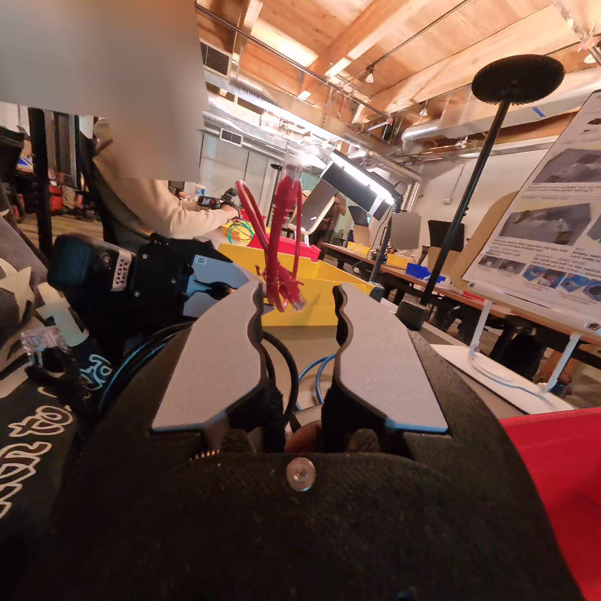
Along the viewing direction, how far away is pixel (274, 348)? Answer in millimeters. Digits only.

386

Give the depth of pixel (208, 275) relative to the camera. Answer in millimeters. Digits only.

254

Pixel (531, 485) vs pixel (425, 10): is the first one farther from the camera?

no

